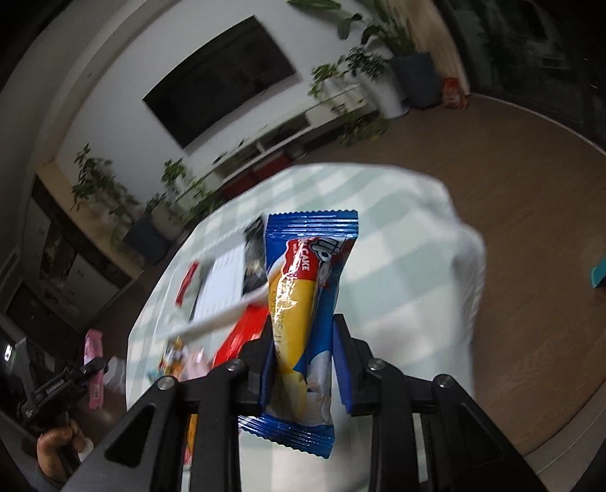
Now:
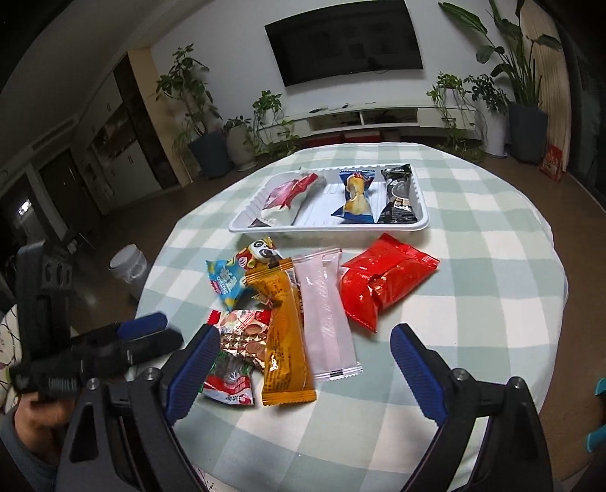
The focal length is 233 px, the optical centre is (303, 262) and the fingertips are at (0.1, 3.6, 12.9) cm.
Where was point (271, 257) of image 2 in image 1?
[178, 359]
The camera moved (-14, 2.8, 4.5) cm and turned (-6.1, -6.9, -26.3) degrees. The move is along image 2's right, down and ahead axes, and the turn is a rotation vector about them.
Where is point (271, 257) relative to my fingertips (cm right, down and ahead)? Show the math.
Match in image 1: (178, 359)
Lens distortion: too large to triangulate
Depth by eye ≈ 24.4 cm
Right of the camera = (x - centre x) × depth / focal length = (271 - 303) × 24.4 / 233 = -3.4 cm
Down from the camera = (y - centre y) × depth / focal length = (257 - 262) × 24.4 / 233 = -0.5 cm
Offset = (right, down, depth) - fingertips = (-3.4, -0.5, 24.4) - (0.1, 3.6, 12.9) = (-3.5, -4.1, 11.5) cm
Between the fingers? no
